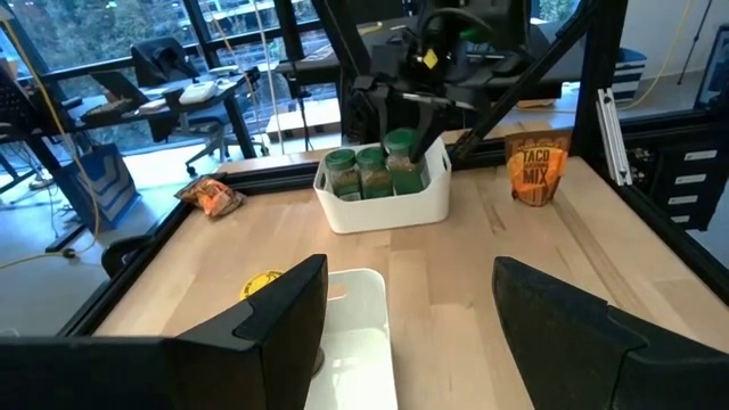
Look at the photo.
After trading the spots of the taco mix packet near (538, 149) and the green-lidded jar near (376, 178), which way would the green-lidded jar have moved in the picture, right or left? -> right
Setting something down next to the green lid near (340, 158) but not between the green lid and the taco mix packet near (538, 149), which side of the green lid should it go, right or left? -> left
